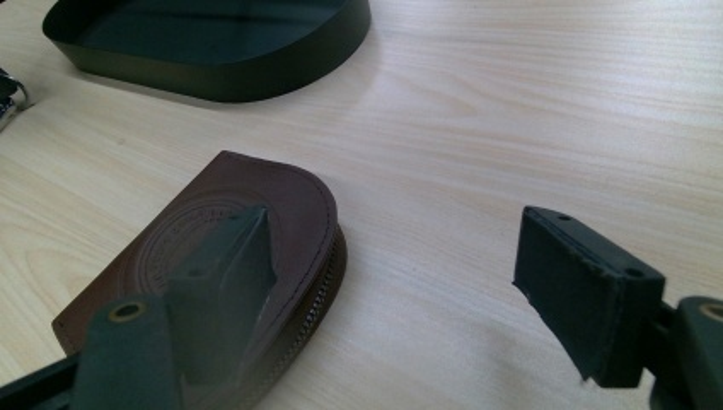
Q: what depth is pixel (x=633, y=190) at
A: 155 mm
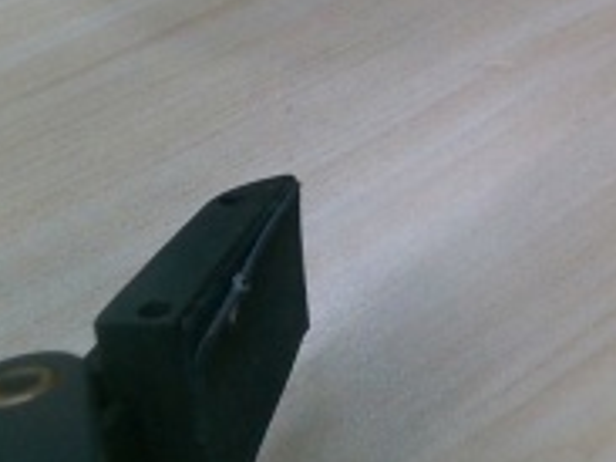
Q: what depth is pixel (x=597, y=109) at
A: 159 mm
